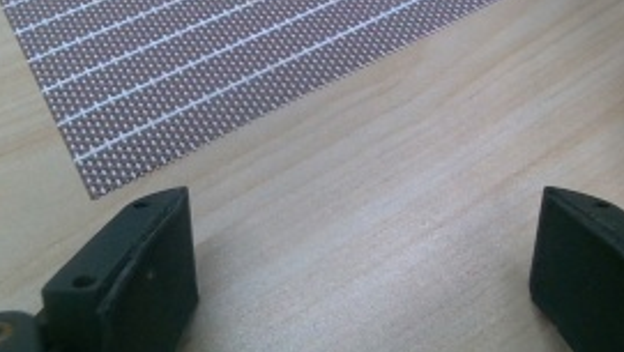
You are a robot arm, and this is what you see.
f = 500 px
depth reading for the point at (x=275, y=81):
134 mm
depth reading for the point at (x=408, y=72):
136 mm
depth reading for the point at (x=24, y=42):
142 mm
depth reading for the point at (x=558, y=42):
142 mm
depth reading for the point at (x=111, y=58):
138 mm
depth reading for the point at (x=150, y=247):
74 mm
